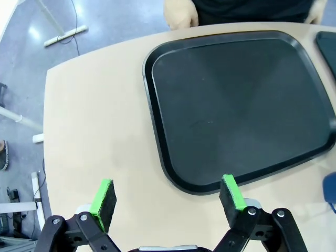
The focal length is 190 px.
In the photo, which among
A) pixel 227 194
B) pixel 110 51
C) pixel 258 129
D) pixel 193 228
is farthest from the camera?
pixel 110 51

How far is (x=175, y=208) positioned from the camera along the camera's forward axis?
10.49 inches

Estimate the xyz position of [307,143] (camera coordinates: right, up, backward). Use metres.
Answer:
(0.242, -0.025, -0.269)

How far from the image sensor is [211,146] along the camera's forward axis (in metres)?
0.28

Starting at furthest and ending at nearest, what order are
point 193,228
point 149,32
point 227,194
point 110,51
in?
point 149,32
point 110,51
point 193,228
point 227,194

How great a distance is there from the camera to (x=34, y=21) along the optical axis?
167.2 cm

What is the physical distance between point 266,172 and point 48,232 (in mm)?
281

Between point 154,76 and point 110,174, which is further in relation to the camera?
point 154,76

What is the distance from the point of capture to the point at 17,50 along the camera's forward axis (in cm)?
156.3

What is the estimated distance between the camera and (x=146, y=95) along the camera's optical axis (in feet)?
0.98

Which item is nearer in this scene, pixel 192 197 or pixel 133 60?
pixel 192 197

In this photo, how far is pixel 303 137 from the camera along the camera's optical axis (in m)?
0.27

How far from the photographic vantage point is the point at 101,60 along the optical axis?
1.123 ft

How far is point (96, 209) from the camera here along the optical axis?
105 millimetres

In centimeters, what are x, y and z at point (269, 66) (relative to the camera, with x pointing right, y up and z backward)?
(19.2, 11.7, -31.0)

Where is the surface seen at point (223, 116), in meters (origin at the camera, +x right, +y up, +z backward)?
(0.087, 0.020, -0.292)

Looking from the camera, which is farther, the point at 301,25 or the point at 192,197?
the point at 301,25

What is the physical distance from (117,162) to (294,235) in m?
0.27

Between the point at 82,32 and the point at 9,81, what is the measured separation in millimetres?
961

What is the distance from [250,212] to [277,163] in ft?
0.73

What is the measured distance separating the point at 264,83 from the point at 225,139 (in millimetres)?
128

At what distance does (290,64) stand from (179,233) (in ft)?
1.21

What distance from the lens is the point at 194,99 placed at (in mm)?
303
